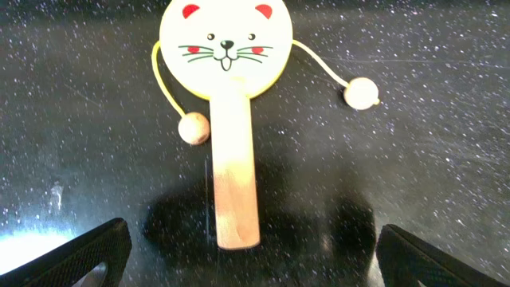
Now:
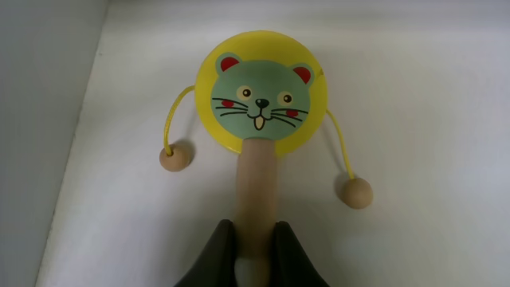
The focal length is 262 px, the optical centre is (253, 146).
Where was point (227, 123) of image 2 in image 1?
moved
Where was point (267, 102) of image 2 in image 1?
moved
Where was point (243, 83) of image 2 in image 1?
moved
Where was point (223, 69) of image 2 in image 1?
moved
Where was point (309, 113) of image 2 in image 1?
moved
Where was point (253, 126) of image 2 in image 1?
moved
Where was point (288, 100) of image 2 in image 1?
moved
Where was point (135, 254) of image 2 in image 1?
out of view
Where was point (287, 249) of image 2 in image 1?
on the gripper
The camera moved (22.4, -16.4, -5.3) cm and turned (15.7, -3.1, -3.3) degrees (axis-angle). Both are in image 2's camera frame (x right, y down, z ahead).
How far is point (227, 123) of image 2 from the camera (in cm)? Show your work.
In image 1: it moved, so can't triangulate
Depth ≈ 10.6 cm
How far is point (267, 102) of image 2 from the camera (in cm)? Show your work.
In image 1: it moved, so can't triangulate
Depth ≈ 10.6 cm
